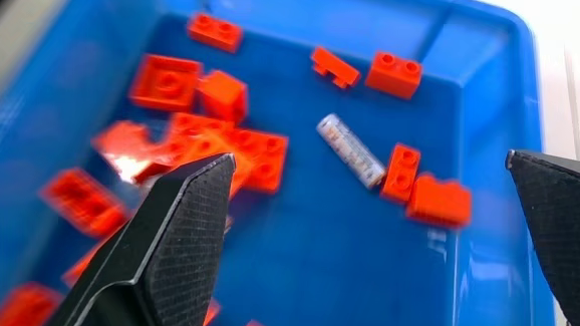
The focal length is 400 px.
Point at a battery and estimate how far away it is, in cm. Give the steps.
Location: (347, 145)
Edges: (322, 119), (379, 181)
Size in pixels = sqrt((379 - 322)**2 + (181 - 119)**2) = 84 px
True size ~ 4.9 cm
Distance from the camera = focal length * true size / size in pixels = 400 * 4.9 / 84 = 23.3 cm
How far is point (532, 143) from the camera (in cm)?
18.8
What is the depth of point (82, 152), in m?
0.205
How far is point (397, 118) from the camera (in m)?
0.250
